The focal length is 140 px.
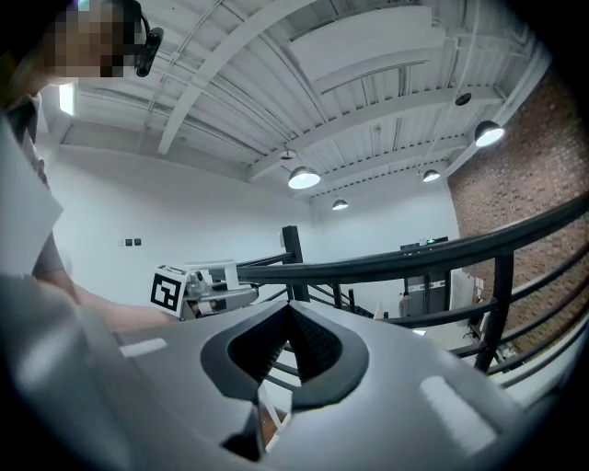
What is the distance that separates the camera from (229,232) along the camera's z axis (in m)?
2.561

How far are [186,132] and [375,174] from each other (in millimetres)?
5614

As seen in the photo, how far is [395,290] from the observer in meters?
4.456

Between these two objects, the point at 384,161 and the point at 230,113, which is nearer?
the point at 230,113

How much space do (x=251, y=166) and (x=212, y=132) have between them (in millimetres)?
1314

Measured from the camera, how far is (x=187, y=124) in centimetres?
149.9

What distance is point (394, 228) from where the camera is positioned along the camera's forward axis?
14.902 feet

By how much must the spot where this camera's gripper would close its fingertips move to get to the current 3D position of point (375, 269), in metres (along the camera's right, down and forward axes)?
(0.260, 0.055, 0.262)

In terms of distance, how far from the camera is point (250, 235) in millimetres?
2999

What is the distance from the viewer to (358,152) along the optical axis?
3070mm

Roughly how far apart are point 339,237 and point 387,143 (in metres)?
3.826

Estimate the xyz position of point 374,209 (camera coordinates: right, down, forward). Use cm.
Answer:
(323.7, -91.0, 489.6)

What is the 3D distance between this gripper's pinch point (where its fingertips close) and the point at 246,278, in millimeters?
657

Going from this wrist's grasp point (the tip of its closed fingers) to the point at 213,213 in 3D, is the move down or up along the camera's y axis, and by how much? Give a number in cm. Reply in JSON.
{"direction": "up", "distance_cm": 39.4}

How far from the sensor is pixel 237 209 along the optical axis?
9.209 feet

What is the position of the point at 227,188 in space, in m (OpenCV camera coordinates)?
(-1.290, -0.916, 2.646)

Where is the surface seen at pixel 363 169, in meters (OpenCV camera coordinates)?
(2.067, -1.801, 3.519)

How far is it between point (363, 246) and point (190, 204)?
18.444ft

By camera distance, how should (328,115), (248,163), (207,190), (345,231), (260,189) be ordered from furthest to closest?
(345,231) > (260,189) > (248,163) > (207,190) > (328,115)

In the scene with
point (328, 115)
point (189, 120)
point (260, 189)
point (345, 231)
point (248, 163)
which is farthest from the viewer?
point (345, 231)

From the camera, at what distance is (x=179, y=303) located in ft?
0.557

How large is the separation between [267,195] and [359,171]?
2.712 meters

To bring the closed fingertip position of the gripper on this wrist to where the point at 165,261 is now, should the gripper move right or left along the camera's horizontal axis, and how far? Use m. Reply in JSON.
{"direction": "left", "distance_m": 1.776}

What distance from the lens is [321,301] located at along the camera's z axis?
90.60 inches

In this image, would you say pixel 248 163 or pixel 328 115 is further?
pixel 248 163

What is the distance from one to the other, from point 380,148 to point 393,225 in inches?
117.06
